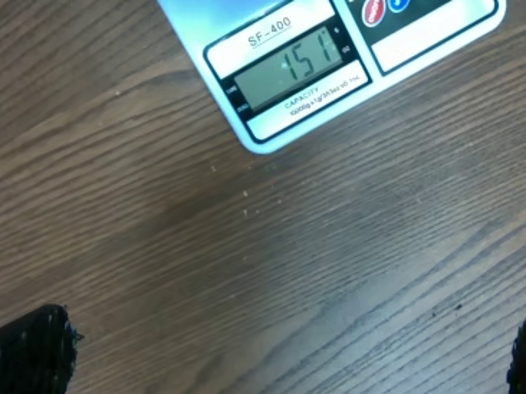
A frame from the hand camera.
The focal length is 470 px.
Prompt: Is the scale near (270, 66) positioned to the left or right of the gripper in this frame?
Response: Left

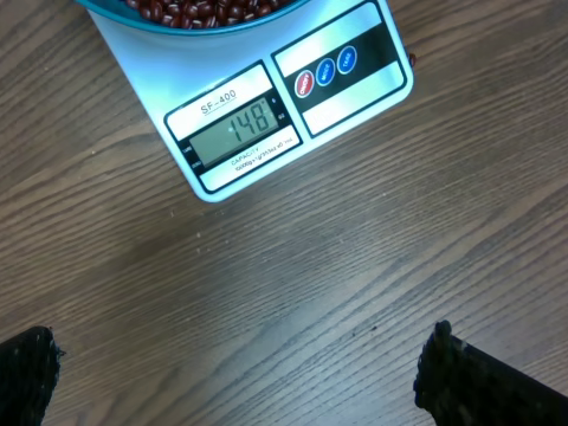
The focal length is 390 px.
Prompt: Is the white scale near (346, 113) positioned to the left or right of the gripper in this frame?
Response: Right

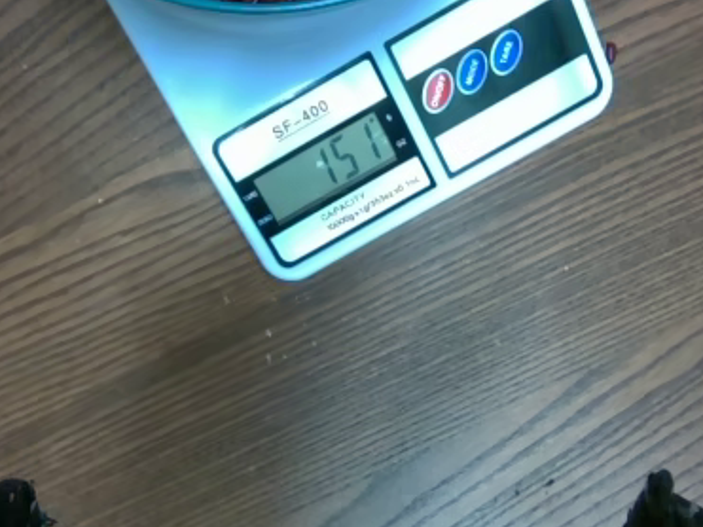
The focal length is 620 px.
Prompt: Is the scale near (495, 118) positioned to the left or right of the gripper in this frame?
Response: Right

